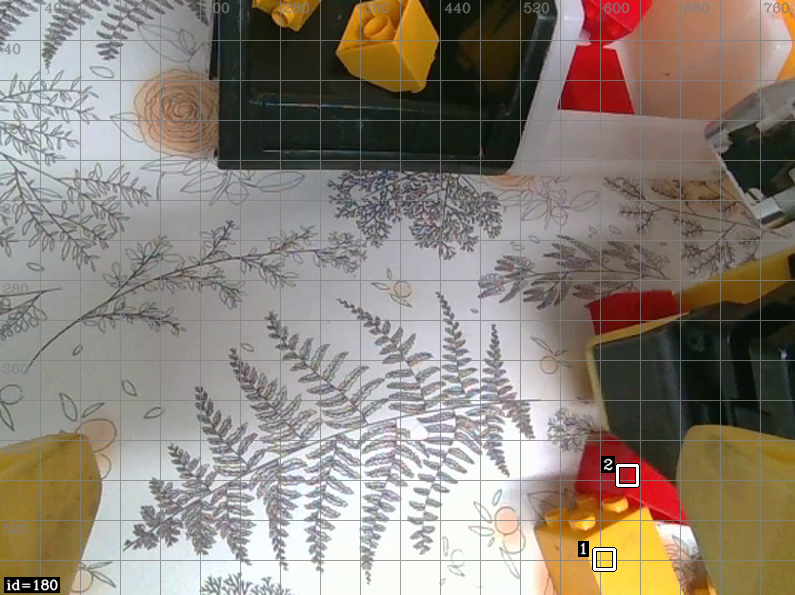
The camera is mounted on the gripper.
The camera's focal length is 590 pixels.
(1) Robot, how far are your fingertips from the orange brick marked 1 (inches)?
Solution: 6.1 inches
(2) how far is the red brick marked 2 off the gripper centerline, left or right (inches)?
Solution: 3.6 inches right
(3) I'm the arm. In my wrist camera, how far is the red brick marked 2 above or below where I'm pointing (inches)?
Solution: 4.0 inches down
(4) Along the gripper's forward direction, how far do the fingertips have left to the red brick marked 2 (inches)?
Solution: 3.5 inches
